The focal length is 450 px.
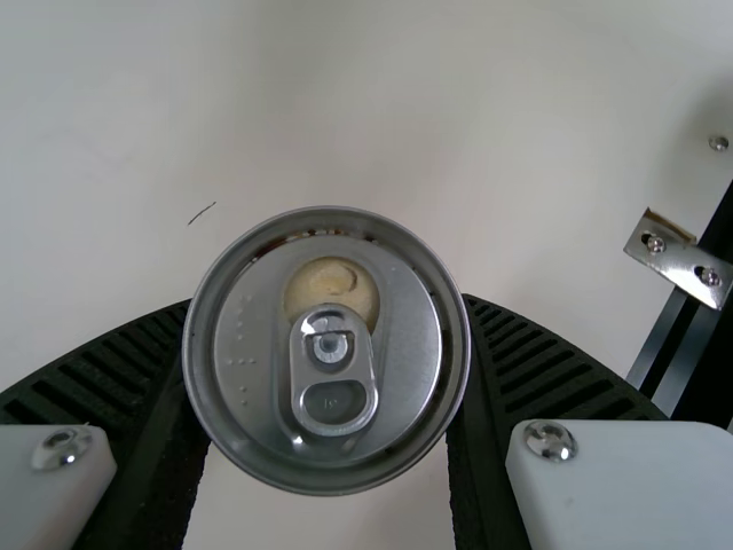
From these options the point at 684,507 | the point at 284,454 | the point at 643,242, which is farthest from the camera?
the point at 643,242

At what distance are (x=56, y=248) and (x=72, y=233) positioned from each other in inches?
0.52

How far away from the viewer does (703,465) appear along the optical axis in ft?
0.209

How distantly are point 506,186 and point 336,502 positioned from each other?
223 mm

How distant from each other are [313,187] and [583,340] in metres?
0.197

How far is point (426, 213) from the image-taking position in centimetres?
29.4

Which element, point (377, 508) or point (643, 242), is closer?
point (377, 508)

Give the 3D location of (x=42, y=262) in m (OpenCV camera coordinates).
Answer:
(-0.204, -0.003, 0.279)

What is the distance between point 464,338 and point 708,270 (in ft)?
0.918

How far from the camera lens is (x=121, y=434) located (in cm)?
7.8

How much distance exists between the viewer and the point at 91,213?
289 millimetres

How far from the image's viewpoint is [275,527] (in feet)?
0.785

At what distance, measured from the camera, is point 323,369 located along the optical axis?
91 mm

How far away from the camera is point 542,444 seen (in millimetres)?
69

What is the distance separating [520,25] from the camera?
34.2cm

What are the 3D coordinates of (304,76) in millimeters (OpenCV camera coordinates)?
(-45, -139, 323)

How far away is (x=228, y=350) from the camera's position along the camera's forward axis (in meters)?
0.094

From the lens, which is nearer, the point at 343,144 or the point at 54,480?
the point at 54,480

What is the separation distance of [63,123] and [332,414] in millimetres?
326

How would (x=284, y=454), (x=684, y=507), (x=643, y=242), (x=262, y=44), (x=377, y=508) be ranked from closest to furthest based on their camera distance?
(x=684, y=507)
(x=284, y=454)
(x=377, y=508)
(x=643, y=242)
(x=262, y=44)

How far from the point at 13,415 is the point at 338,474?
59 millimetres

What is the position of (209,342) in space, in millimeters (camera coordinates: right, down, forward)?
(-34, 16, 95)
